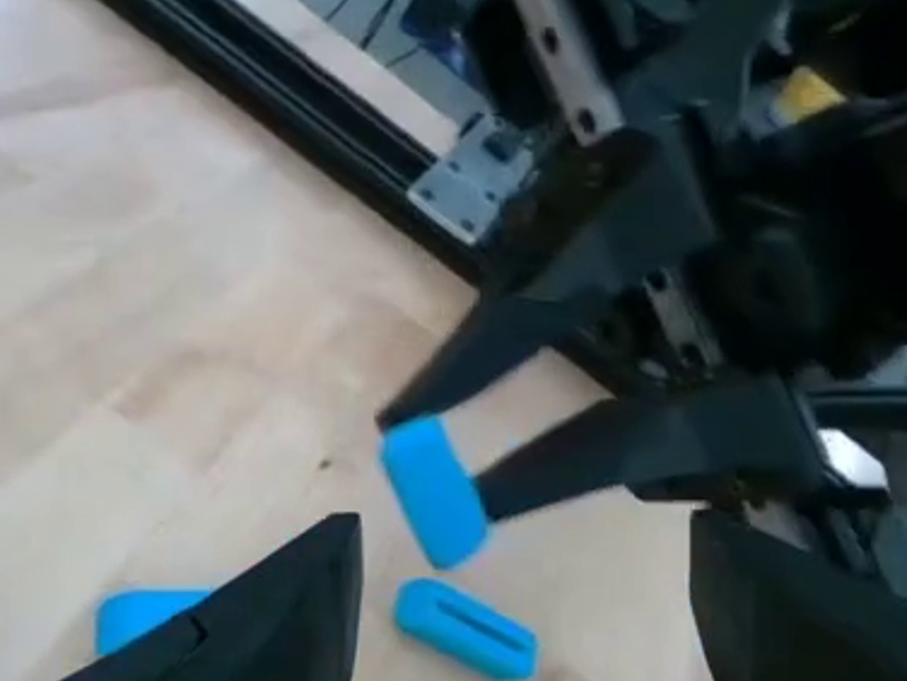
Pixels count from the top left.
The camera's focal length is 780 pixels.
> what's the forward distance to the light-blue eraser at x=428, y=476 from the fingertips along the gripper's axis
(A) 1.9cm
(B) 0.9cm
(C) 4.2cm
A
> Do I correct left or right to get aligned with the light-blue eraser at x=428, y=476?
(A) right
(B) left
B
